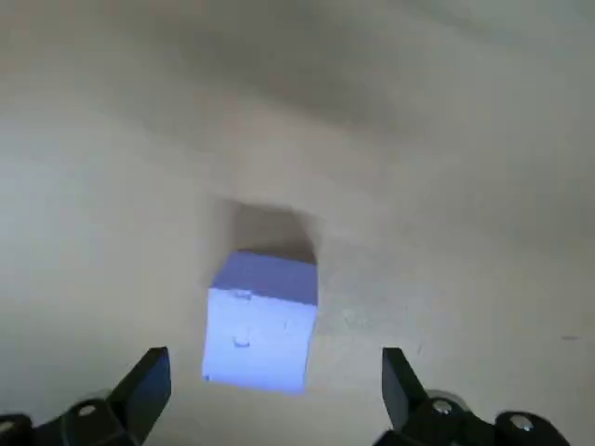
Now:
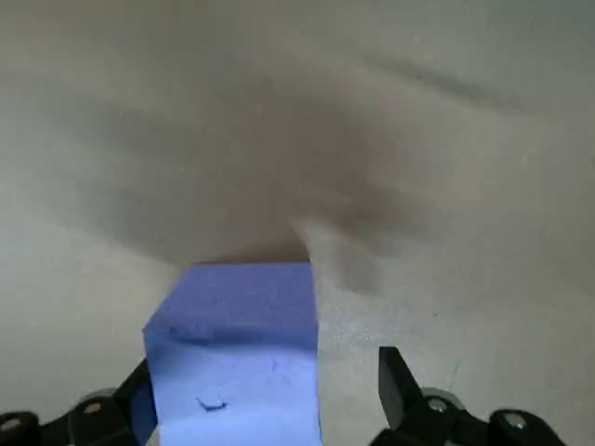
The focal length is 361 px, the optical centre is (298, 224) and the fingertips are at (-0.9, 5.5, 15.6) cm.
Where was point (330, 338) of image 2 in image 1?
[325, 318]
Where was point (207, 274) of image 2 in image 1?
[247, 258]
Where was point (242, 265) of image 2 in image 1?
[271, 257]
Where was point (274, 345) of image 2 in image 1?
[285, 312]
